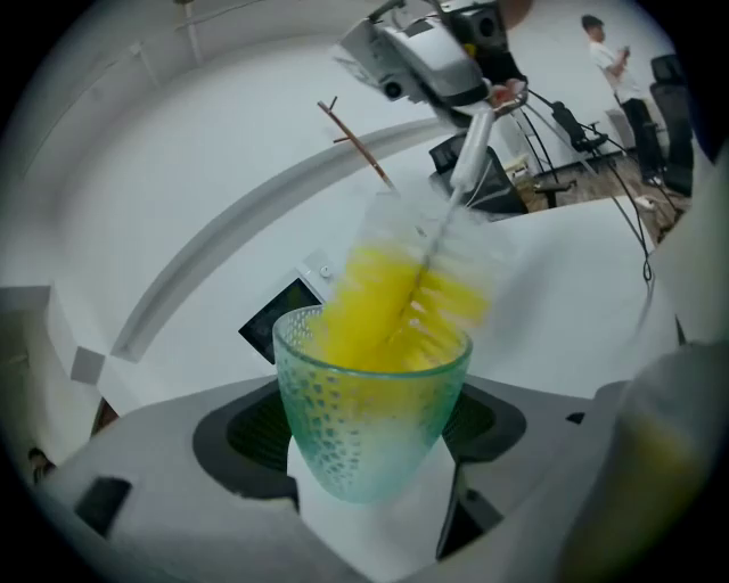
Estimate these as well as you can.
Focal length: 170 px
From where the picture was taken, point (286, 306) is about 0.520 meters away.
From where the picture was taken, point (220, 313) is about 0.760 meters away.
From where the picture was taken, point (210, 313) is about 0.739 meters away.
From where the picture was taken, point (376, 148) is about 1.053 meters away.
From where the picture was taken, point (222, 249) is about 0.759 meters away.
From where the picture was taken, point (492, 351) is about 0.197 meters away.
